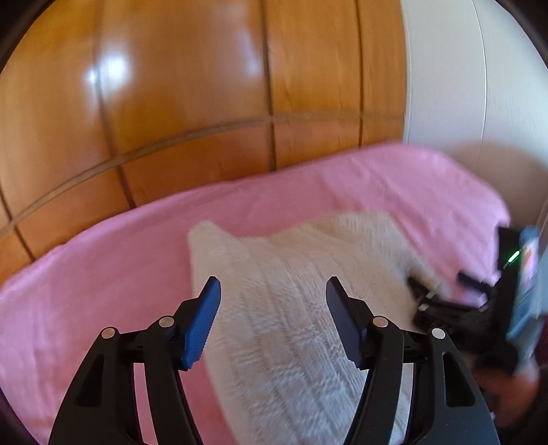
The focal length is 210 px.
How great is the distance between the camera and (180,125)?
40.7cm

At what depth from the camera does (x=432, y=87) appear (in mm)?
599

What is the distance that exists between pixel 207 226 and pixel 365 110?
0.71 m

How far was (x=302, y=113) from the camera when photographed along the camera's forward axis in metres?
0.55

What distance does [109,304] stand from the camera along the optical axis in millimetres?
210

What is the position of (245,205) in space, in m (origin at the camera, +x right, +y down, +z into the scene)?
(-0.054, -0.044, 0.390)

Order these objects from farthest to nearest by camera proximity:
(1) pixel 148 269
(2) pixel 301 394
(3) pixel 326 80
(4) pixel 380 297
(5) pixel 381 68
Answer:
(5) pixel 381 68 → (3) pixel 326 80 → (1) pixel 148 269 → (4) pixel 380 297 → (2) pixel 301 394

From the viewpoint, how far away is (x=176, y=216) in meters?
0.37

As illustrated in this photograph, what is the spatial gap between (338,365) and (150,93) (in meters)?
0.54

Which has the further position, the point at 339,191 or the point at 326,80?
the point at 326,80

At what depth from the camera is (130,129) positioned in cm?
34.7

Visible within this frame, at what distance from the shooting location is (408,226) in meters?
0.31

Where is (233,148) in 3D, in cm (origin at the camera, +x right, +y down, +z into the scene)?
(-10.2, -20.4, 50.4)

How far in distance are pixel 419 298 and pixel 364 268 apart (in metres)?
0.07

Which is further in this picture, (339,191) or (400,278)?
(339,191)

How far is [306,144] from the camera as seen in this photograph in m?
0.61

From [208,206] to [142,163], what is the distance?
7.89 inches

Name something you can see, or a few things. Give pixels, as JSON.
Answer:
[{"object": "pink bedspread", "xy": [86, 274]}, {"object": "cream knitted sweater", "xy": [295, 301]}]
